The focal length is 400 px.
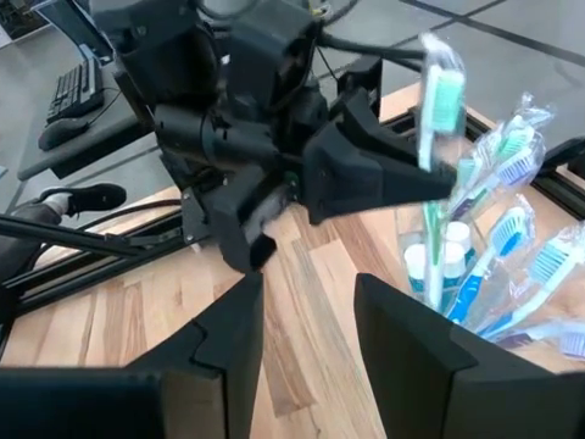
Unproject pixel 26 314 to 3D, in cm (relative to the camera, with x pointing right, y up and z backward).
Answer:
(-41.0, -14.6, -58.3)

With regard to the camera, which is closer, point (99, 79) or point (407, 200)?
point (407, 200)

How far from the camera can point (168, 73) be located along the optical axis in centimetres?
23.8

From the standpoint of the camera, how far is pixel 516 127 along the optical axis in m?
0.293

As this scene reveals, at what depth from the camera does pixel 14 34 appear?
4844mm

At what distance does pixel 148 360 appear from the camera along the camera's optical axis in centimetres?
6.0

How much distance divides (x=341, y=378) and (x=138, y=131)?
2.548 ft

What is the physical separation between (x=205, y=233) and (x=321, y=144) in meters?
0.377

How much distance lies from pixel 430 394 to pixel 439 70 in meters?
0.157

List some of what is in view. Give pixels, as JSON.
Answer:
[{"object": "clear cup", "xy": [455, 287]}]

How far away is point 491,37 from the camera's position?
2.757 m

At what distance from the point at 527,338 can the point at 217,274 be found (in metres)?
0.368

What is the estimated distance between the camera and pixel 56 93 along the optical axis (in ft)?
3.725

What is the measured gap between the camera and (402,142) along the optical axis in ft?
0.768

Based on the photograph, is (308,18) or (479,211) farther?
(479,211)

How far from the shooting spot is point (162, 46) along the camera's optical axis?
8.88 inches

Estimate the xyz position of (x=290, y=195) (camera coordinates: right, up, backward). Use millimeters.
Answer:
(-1, 14, -231)

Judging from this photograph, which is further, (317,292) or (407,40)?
(407,40)
